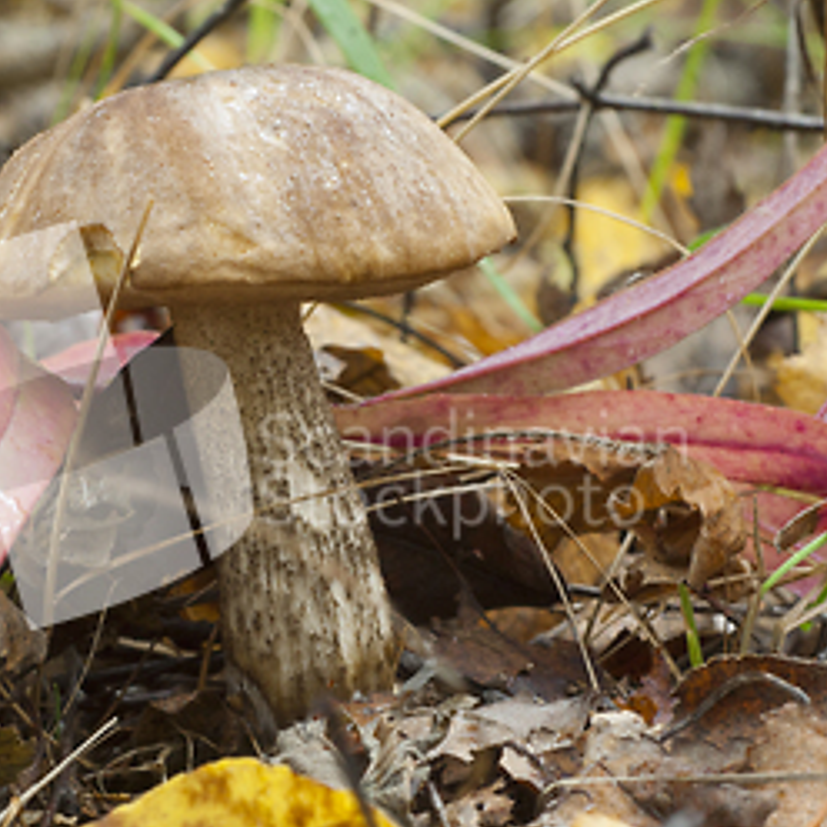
Measured from the camera, the reddish leaf at 771,468 is 25.0 cm away.
The distance between the lens and the dry brown leaf at 825,745 is 20.4 cm.
Comparing the surface at 578,425 with the mushroom at 245,288, the nearer to the camera is the mushroom at 245,288.
